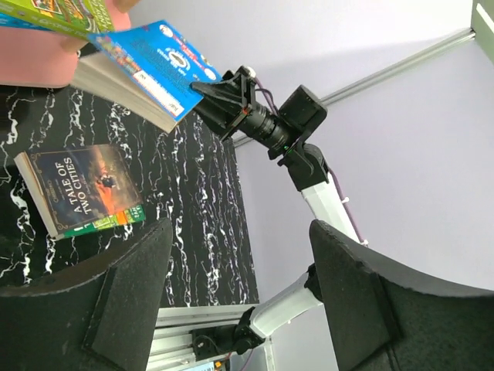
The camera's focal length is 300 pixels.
If the arm must approach the blue book at x=157, y=63 from the side without crossing over the green book at x=76, y=18 in the image, should it come from the left or right?
=> Right.
Want the blue book at x=157, y=63 closer to the image centre? Push it from which side, left or right?
=> Left.
If the robot's rightward approach in the camera view was meant to end in line with the green book at x=76, y=18, which error did it make, stopped short or overshot?
=> Overshot.
